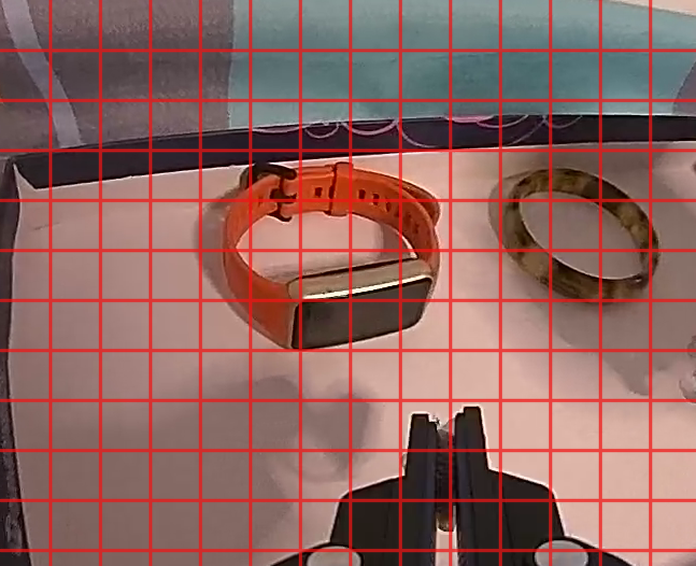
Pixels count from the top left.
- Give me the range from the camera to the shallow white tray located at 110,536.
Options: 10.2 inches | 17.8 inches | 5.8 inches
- 5.8 inches
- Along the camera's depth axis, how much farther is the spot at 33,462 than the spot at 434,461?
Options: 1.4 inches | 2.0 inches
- 2.0 inches
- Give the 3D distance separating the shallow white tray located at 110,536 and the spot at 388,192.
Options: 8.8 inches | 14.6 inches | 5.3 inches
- 5.3 inches
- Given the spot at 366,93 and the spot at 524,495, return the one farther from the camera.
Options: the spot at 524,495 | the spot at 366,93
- the spot at 366,93
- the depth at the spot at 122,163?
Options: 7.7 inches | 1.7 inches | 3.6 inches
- 7.7 inches
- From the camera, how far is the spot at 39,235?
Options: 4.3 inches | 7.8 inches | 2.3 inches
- 7.8 inches
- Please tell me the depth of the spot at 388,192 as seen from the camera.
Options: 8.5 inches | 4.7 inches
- 8.5 inches
